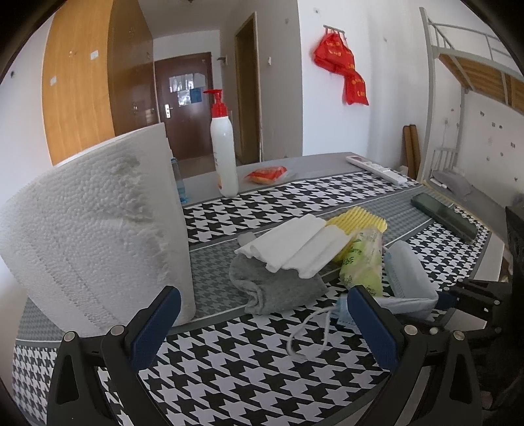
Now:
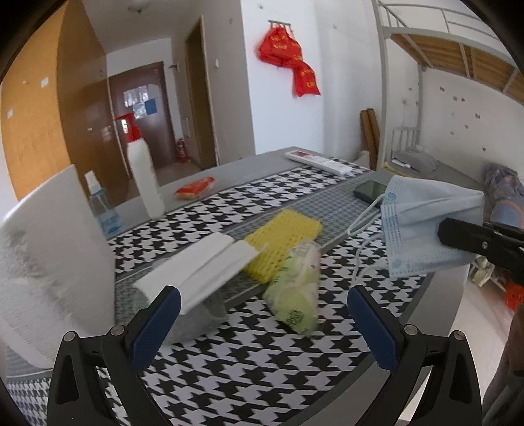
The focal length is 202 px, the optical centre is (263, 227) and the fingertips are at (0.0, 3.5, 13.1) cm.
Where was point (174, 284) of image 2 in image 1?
[289, 252]
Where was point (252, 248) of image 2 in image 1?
[342, 232]
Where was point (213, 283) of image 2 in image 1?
[323, 256]
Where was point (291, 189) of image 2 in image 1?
[358, 190]
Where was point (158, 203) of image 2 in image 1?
[234, 181]
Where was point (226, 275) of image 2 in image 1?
[332, 251]
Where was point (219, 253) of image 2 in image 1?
[319, 231]
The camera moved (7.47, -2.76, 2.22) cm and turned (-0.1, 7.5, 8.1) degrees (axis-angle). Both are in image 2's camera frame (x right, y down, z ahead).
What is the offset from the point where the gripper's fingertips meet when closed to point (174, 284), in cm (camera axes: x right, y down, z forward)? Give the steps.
Same point in image 1: (289, 252)
Lens distortion: too large to triangulate
Estimated depth ≈ 14.7 cm
Right of the camera ≈ -7.2 cm
Down from the camera ≈ 4.5 cm
Offset = (right, down, depth) - fingertips = (-7.2, 4.5, 14.7) - (0.0, 3.5, 13.1) = (-7.2, 1.0, 1.6) cm
Between the fingers? no
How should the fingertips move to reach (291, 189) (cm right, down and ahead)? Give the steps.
Same point in image 1: (358, 190)
Lens distortion: too large to triangulate
Estimated depth ≈ 36.0 cm
Right of the camera ≈ 5.1 cm
Down from the camera ≈ -6.9 cm
Offset = (right, down, depth) - fingertips = (5.1, -6.9, 36.0) - (0.0, 3.5, 13.1) = (5.1, -10.4, 22.9) cm
Between the fingers? no
